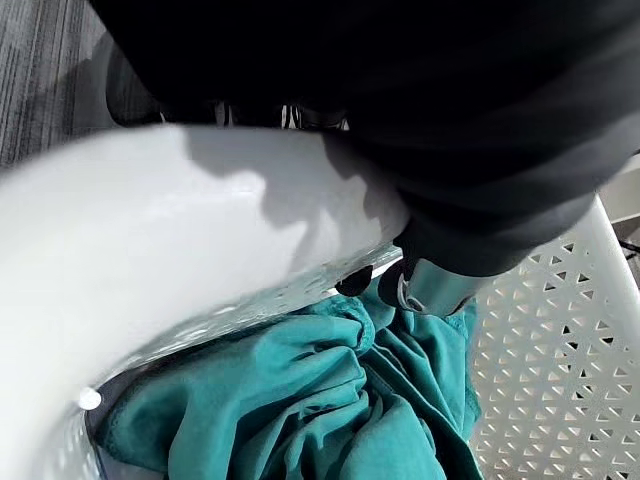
**Question:** How far is the spot at 407,303 from where the picture was taken? Report lengths in millimetres. Roughly is fine. Just the number.
**Answer:** 106

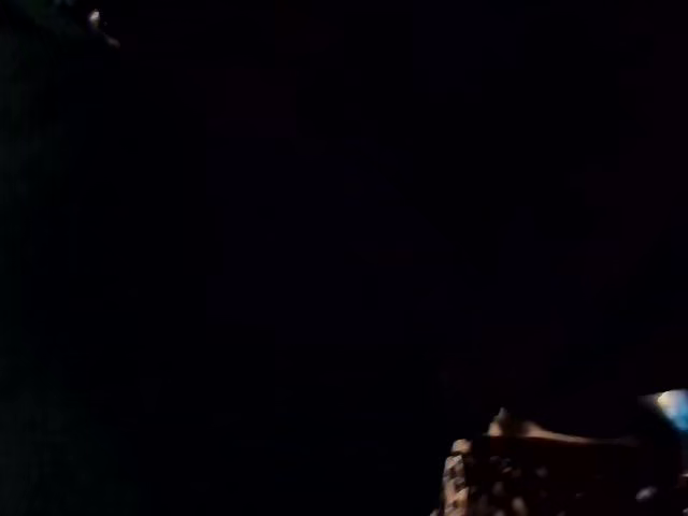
**Question:** How far is the spot at 544,431 from where the picture was taken? Report lengths in millimetres. Roughly is fine. Just the number.
**Answer:** 108

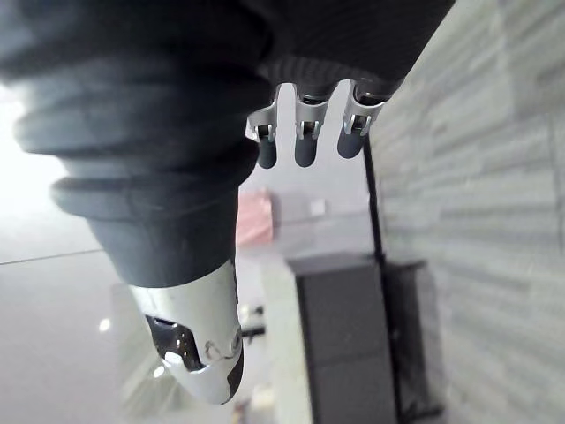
**Question:** How far is the spot at 312,317 from where the picture was taken? Report lengths in millimetres. Roughly is fine. Just the number.
**Answer:** 1080

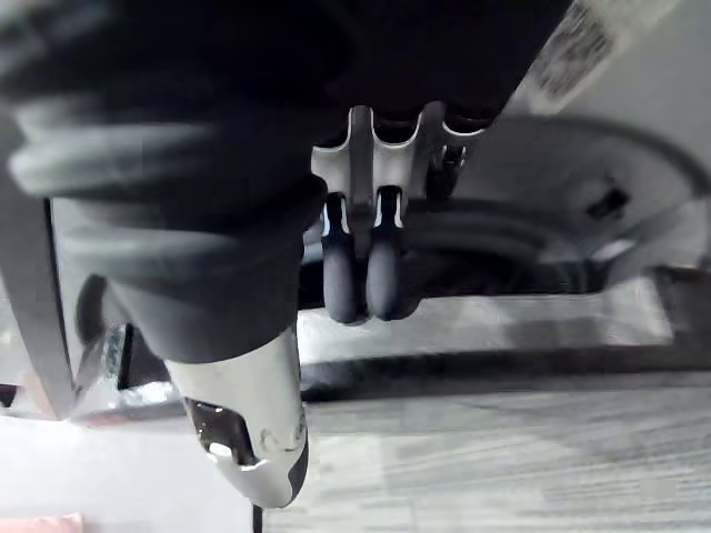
**Question:** How far is the spot at 407,404 from where the picture was taken? Report lengths in millimetres. Roughly is fine. Just the number.
**Answer:** 158

